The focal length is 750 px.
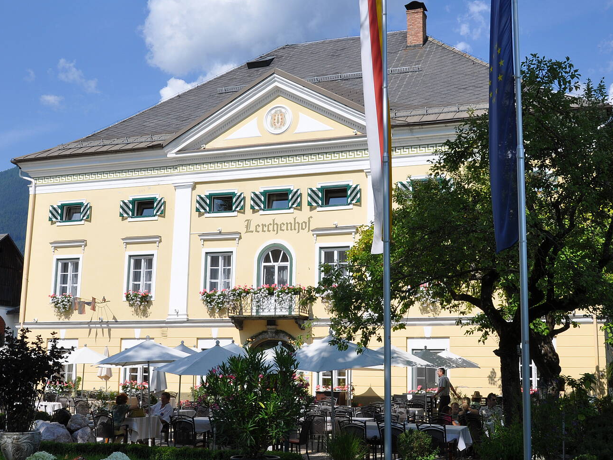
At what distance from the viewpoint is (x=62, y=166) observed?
3098 cm

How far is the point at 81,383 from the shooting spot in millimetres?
28896

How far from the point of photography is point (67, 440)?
46.5 feet

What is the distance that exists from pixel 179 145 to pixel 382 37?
20285 mm

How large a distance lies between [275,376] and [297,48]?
27.1m

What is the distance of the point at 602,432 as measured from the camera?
12.0 meters

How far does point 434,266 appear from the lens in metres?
13.2

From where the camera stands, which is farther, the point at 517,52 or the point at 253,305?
the point at 253,305

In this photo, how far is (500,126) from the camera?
922 centimetres

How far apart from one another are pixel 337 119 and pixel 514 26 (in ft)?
59.1

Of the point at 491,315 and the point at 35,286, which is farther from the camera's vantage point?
the point at 35,286

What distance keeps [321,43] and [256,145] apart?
9.09m

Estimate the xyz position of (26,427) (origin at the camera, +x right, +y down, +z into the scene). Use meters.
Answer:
(-4.62, 3.26, 12.42)

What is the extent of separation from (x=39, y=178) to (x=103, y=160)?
3.38m

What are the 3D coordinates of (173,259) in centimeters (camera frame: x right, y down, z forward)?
(-506, 113, 2843)

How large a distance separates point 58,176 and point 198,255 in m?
7.49

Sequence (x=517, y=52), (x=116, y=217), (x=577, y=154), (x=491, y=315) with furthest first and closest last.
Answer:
(x=116, y=217) > (x=491, y=315) > (x=577, y=154) > (x=517, y=52)

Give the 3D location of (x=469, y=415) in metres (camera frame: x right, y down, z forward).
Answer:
(3.35, 3.80, 15.43)

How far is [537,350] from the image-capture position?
16028mm

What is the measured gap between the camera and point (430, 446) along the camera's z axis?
1216 cm

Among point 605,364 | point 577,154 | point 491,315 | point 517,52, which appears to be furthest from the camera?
point 605,364

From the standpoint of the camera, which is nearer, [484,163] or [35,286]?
[484,163]

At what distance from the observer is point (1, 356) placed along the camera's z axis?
42.2 feet
